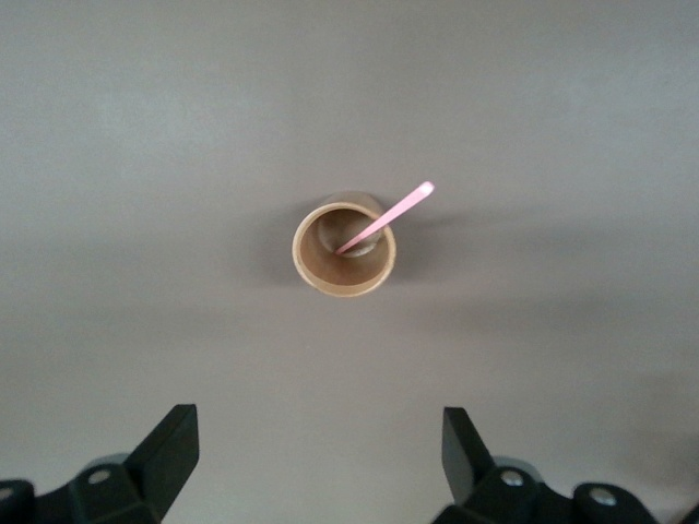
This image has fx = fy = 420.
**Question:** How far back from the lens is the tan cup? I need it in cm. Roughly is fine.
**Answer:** About 44cm.

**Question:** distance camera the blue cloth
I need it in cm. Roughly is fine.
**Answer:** No blue cloth in view, so I can't say.

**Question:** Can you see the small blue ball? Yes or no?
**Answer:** No.

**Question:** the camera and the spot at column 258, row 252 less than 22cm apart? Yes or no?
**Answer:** No.

